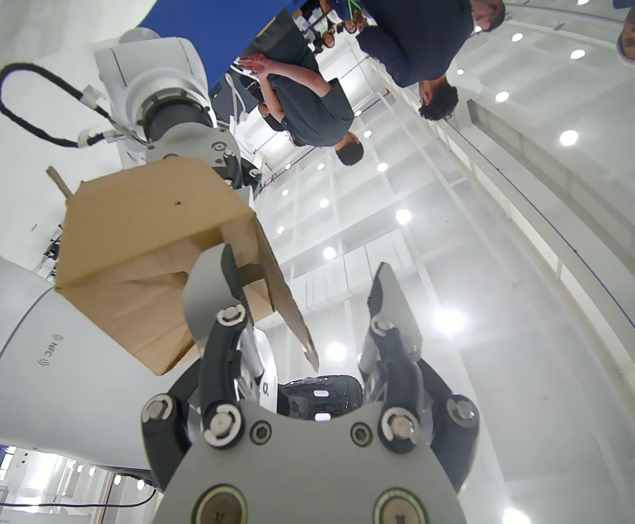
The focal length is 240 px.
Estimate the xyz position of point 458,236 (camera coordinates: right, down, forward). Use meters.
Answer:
(3.147, -0.671, 4.917)

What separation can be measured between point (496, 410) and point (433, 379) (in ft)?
16.762

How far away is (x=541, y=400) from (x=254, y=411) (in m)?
5.261

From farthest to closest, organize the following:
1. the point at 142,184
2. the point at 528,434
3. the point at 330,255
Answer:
the point at 330,255 → the point at 528,434 → the point at 142,184

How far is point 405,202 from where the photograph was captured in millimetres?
5770

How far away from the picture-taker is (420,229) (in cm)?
540.7

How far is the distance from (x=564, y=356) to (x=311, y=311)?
187.43 inches

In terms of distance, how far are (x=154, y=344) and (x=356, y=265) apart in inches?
233.19

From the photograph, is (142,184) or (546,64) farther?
(546,64)

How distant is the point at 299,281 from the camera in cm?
662.1

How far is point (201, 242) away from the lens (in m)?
0.105

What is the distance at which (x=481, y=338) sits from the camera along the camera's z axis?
414.0 cm

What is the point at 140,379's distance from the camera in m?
0.315

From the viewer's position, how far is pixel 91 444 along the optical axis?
0.891 ft

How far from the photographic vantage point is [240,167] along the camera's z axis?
0.192 metres

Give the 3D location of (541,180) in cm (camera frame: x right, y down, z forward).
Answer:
(415.0, -156.9, 395.1)

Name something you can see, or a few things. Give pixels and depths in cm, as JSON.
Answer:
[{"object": "carton", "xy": [144, 237], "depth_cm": 10.0}]
